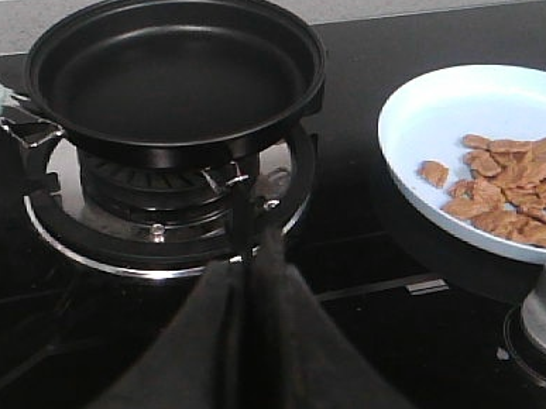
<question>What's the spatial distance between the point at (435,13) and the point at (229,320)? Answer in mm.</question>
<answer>roughly 571 mm</answer>
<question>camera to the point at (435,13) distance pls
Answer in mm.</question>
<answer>roughly 617 mm</answer>
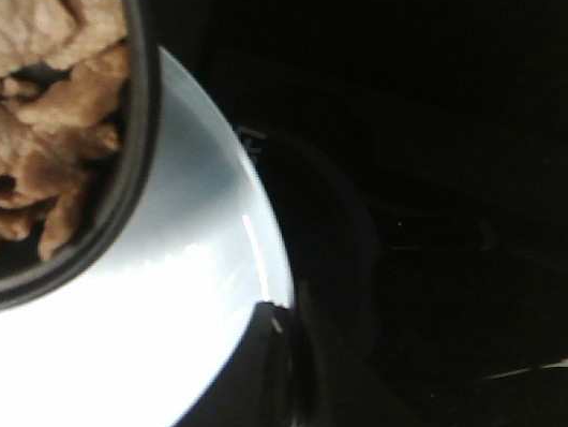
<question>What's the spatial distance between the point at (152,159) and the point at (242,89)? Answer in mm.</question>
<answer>roughly 102 mm</answer>
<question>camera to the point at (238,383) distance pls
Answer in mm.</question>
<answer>roughly 81 mm</answer>
